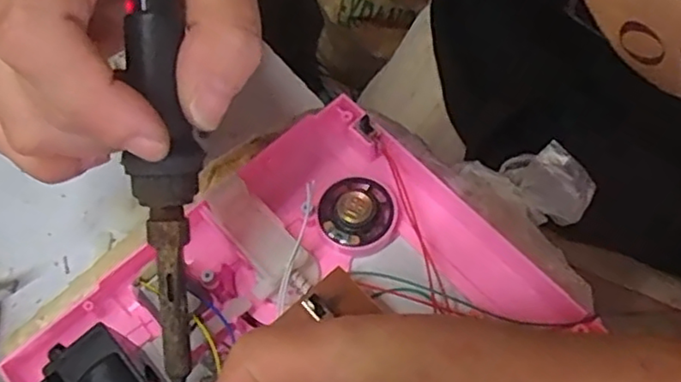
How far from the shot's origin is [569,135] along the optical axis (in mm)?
312

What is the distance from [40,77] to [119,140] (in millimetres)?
24

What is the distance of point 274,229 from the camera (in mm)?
237

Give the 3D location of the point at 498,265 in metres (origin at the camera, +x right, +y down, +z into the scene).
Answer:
(0.057, 0.027, 0.229)

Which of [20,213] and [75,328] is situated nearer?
[75,328]

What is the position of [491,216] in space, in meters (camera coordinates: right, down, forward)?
(0.056, 0.010, 0.237)

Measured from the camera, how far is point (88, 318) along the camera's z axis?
225 mm

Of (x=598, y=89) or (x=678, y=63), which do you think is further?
(x=598, y=89)

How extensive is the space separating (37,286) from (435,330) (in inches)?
7.63

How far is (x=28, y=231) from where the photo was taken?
28.2cm

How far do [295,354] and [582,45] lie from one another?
22.0 centimetres

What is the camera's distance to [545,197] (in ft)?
0.846

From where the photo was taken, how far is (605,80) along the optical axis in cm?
30.4

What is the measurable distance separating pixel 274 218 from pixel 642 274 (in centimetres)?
19.8

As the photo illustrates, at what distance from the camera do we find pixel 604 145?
0.305 meters

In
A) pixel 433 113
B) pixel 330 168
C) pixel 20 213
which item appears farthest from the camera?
pixel 433 113

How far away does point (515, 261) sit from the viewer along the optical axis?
228 millimetres

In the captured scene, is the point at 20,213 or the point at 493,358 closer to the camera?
the point at 493,358

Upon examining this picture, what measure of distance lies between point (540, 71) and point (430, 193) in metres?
0.115

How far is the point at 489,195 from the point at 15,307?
0.667 ft

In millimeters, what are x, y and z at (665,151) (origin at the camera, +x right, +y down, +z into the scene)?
(147, -17, 294)

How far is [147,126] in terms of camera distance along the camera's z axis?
0.544 feet

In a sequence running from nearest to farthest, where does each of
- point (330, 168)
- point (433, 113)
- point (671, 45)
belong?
point (671, 45), point (330, 168), point (433, 113)
